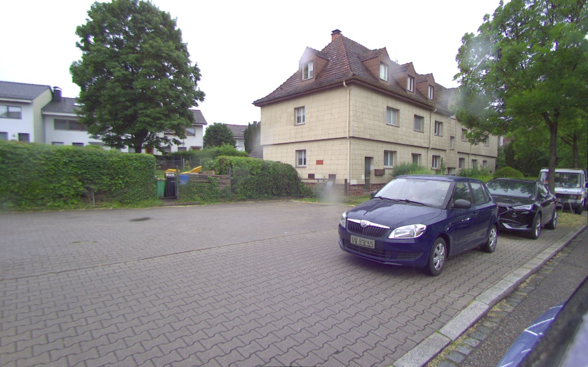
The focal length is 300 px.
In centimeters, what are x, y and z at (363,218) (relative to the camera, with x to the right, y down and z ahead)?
(112, 56, 465)

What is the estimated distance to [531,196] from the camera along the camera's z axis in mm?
7967

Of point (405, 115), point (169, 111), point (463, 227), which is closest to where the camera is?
point (463, 227)

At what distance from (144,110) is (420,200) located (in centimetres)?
2472

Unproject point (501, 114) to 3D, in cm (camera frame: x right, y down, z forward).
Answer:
(885, -262, 1272)

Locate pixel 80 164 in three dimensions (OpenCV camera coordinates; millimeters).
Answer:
(-7296, -527, 10581)

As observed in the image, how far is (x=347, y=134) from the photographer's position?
650 inches

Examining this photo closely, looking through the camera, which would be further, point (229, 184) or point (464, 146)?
point (464, 146)

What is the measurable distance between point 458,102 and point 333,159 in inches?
268

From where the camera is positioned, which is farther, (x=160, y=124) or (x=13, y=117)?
(x=13, y=117)

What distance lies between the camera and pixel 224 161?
1532 centimetres

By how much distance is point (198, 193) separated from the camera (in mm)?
13455

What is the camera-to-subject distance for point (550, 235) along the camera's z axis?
8.09 metres

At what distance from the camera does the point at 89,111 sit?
26.0 m

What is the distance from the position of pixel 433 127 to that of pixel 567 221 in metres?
13.1

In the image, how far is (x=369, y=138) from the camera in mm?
17658

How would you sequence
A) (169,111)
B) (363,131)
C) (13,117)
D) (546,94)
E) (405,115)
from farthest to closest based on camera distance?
(13,117) > (169,111) > (405,115) > (363,131) > (546,94)

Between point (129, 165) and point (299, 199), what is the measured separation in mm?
8327

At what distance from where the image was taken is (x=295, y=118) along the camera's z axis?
19.8 meters

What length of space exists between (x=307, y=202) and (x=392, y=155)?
829cm

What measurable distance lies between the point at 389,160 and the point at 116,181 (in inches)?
612

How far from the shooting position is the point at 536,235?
774 cm
